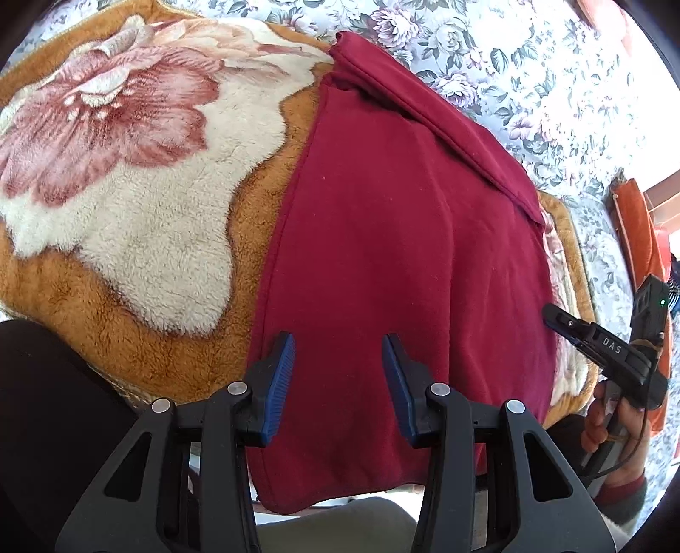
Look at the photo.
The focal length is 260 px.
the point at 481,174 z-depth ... 10.4 inches
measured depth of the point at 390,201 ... 6.6 inches
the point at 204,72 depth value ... 6.2 inches
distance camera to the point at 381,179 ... 6.8 inches
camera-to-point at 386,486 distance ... 4.8 inches
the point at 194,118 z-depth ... 5.4 inches
